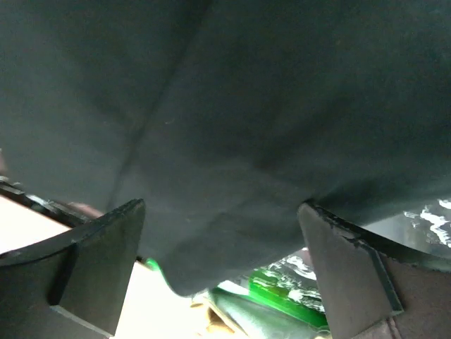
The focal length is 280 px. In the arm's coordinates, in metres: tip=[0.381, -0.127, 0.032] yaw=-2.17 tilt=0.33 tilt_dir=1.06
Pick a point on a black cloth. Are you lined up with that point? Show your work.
Black cloth: at (224, 112)
Going straight down, the gripper lands at: (229, 191)
Gap right in the picture ≈ -0.003 m
Gap up in the picture ≈ 0.054 m
Picture right, in the arm's axes = (cos(yaw), sin(yaw)) = (cos(-2.17), sin(-2.17)) = (-0.564, -0.826)
Picture up, in the arm's axes = (-sin(yaw), cos(yaw)) = (0.826, -0.564)
Move = gap right × picture right + gap up × picture up = -0.003 × (-0.564, -0.826) + 0.054 × (0.826, -0.564) = (0.046, -0.028) m
Target = tip + move = (0.381, -0.127) + (0.046, -0.028) = (0.427, -0.155) m
Length of the move = √(0.046² + (-0.028)²) = 0.054 m
Lined up (within 0.02 m)? 0.054 ≥ 0.02, so no
